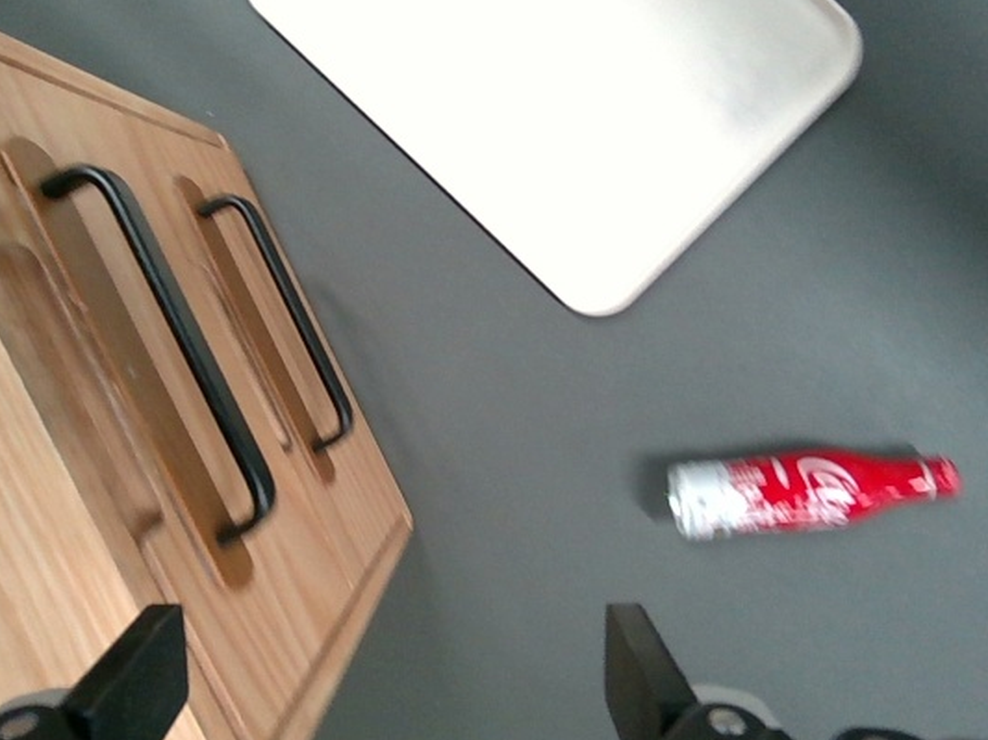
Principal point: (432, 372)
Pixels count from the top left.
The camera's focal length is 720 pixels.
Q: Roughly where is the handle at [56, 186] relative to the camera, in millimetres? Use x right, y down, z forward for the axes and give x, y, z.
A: -151, -75, 285
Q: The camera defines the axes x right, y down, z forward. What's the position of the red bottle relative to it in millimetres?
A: 254, 82, 490
